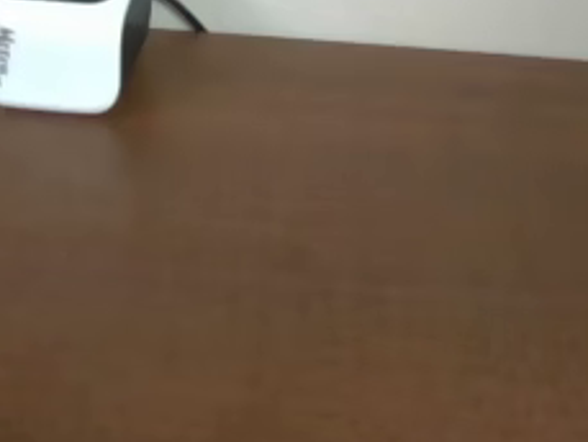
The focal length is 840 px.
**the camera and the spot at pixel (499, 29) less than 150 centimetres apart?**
yes

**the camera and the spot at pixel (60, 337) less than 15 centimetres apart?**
no

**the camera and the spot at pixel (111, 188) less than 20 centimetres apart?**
no

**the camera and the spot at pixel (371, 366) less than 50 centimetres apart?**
yes

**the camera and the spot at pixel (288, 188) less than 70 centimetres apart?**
yes

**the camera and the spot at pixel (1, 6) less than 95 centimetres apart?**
yes

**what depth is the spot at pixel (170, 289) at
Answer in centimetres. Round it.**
38 centimetres

